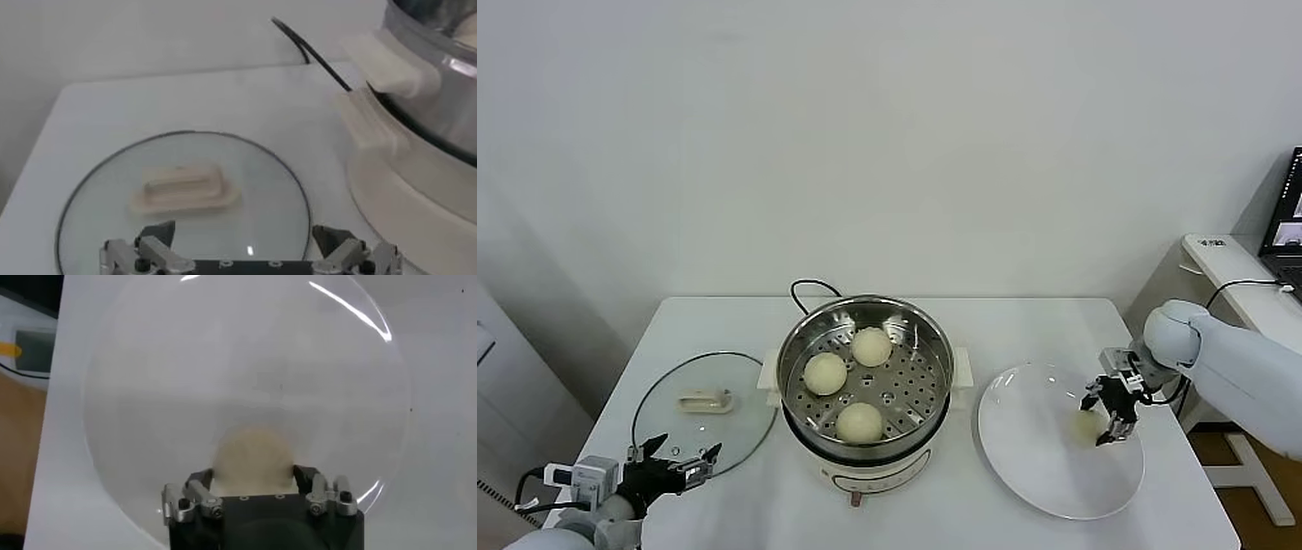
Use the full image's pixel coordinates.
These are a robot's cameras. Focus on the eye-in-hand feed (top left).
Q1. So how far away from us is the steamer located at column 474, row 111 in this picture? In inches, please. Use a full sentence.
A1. Relative to the camera, the steamer located at column 474, row 111 sits at a depth of 8.8 inches.

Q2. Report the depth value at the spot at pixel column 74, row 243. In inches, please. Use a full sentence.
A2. The distance between the lens and the spot at pixel column 74, row 243 is 13.7 inches.

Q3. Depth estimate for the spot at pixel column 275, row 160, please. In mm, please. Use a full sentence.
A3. The spot at pixel column 275, row 160 lies at roughly 444 millimeters from the camera.

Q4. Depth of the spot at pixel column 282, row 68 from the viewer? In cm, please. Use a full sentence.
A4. In camera coordinates, the spot at pixel column 282, row 68 has a depth of 62.7 centimeters.

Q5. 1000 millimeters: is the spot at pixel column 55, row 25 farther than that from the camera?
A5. No.

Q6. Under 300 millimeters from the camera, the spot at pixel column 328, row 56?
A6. No.

